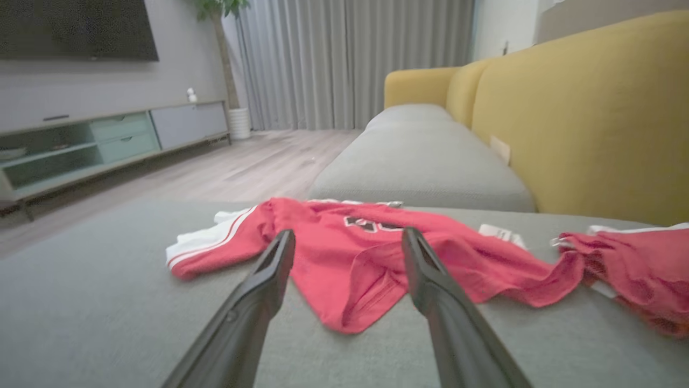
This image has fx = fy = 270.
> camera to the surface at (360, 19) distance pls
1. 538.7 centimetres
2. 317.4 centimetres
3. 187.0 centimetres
2. 317.4 centimetres
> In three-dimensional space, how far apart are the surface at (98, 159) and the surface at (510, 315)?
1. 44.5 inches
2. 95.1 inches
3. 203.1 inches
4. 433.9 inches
2. 95.1 inches
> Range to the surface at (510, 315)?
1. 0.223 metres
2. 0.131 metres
1. 0.223 metres
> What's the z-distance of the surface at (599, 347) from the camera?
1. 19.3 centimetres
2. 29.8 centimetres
1. 19.3 centimetres
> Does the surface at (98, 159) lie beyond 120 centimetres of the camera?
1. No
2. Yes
2. Yes
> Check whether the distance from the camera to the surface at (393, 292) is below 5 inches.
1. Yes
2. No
2. No
